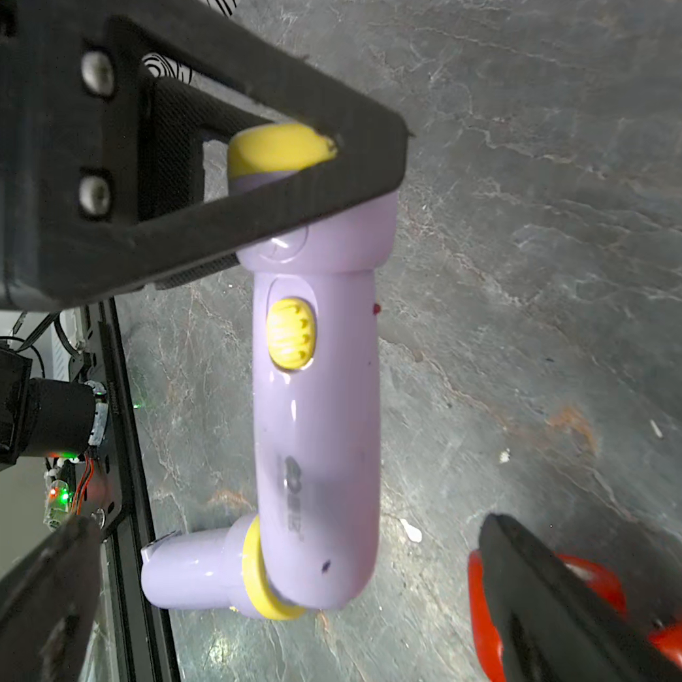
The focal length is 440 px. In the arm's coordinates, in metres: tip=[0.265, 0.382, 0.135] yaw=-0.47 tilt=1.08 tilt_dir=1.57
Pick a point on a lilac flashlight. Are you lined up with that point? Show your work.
Lilac flashlight: pixel (316, 407)
Going straight down, the gripper lands at: (363, 534)
Offset right in the picture: about 0.001 m
Offset up in the picture: about 0.026 m
Picture right, in the arm's axes = (cos(yaw), sin(yaw)) = (cos(-0.47), sin(-0.47)) = (0.892, -0.453)
Picture up, in the arm's axes = (-sin(yaw), cos(yaw)) = (0.453, 0.892)
Move = offset right * picture right + offset up * picture up = 0.001 * (0.892, -0.453) + 0.026 * (0.453, 0.892) = (0.013, 0.023) m
Target = tip + move = (0.265, 0.382) + (0.013, 0.023) = (0.278, 0.405) m
Length of the move = sqrt(0.013^2 + 0.023^2) = 0.026 m
Lined up (within 0.02 m)? 0.026 >= 0.02, so no
